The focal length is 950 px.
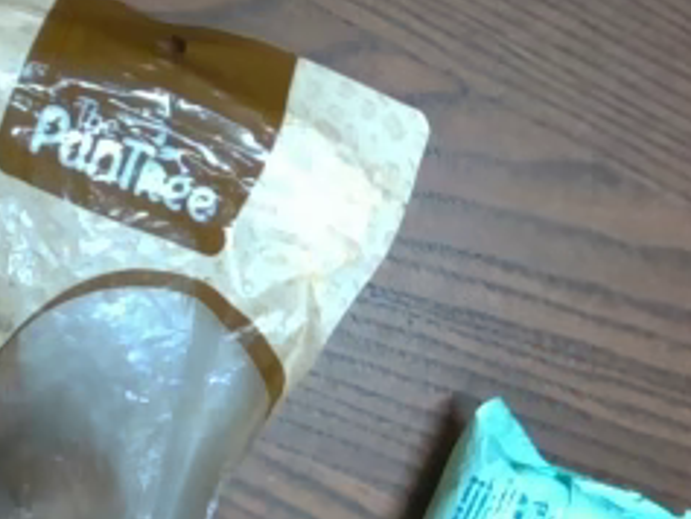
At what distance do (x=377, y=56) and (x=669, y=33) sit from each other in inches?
3.60

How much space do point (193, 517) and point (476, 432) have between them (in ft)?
0.270

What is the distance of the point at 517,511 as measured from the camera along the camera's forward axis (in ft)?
0.882

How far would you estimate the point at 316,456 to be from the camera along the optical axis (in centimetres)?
28.0

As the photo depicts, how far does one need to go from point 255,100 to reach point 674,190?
13.6 cm

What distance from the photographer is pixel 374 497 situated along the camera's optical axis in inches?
11.23

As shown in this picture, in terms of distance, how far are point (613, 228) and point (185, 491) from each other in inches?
6.04

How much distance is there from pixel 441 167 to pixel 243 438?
101mm

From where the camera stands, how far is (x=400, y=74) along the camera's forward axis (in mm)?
293

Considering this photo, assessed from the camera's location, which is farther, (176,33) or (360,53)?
(360,53)

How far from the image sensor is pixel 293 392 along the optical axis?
10.99 inches

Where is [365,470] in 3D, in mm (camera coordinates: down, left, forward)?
(62, -5, 285)

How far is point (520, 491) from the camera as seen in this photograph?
0.269m

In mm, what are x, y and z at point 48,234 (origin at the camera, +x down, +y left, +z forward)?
(-7, 77, 237)

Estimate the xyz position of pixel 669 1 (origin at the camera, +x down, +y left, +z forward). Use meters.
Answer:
(-0.077, -0.094, 0.319)

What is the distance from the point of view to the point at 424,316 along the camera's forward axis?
292 millimetres

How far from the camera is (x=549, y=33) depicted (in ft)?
1.008

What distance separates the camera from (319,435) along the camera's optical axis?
281mm

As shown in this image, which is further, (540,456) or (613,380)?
(613,380)
